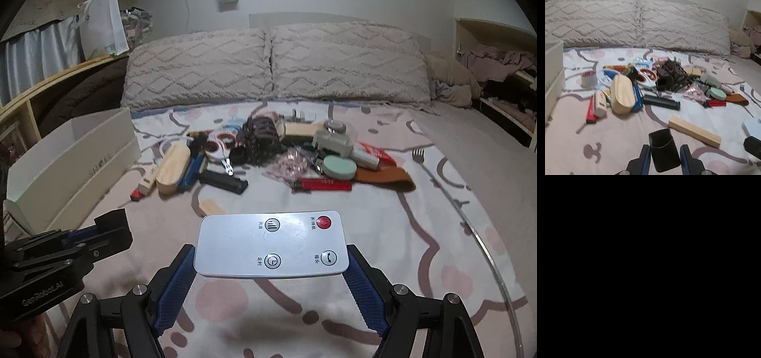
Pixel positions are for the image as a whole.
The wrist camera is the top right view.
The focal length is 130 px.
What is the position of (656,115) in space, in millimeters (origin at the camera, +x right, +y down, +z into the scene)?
(6, 51, 243)

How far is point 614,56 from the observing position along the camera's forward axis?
17.79 inches

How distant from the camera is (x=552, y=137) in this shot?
0.539 ft

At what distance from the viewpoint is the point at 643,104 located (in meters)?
0.270

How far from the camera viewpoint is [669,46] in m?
0.727

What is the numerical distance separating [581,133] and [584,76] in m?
0.167

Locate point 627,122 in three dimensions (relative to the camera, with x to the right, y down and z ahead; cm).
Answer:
(-4.4, 5.8, 21.9)

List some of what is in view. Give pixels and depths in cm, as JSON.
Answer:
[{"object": "small black open-topped case", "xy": [664, 153], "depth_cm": 9.4}]

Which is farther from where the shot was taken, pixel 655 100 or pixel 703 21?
pixel 703 21

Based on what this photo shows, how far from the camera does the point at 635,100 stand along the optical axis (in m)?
0.251

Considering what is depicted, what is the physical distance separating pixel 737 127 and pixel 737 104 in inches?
4.47

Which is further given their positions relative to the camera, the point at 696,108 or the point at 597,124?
the point at 696,108

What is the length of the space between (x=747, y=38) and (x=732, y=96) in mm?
1160

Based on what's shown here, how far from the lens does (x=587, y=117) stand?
206 mm

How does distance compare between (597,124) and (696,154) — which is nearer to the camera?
(696,154)

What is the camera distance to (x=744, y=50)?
3.420 ft

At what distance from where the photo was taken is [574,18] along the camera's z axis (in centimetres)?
55.5

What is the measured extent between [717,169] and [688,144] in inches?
2.41
